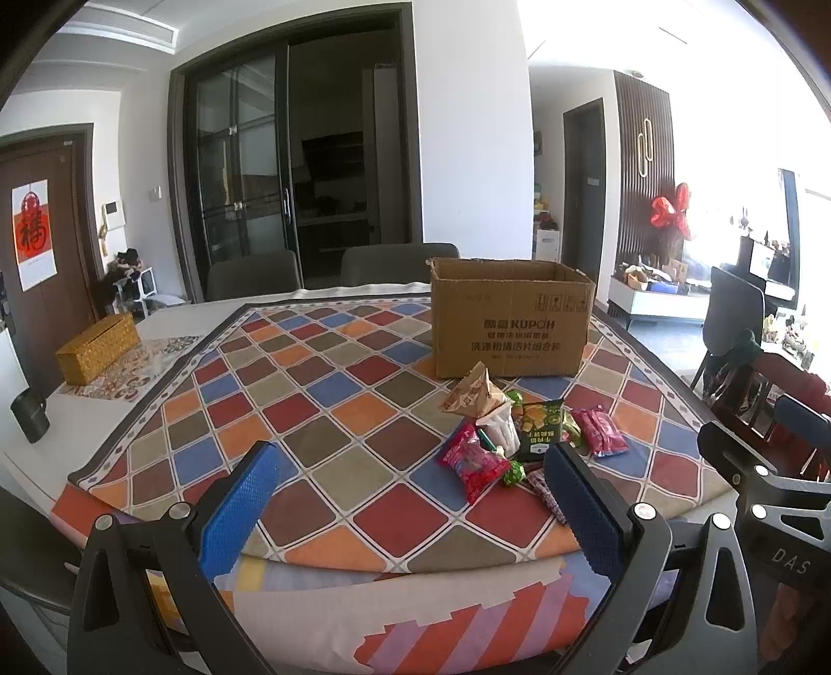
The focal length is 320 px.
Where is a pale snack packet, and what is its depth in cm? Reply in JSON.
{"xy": [474, 397], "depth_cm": 32.1}
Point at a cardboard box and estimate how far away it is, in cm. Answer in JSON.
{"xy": [518, 317], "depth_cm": 41.3}
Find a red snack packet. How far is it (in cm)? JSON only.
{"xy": [477, 467], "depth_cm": 28.3}
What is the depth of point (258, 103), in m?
1.272
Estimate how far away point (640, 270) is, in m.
2.009
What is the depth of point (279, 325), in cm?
70.4
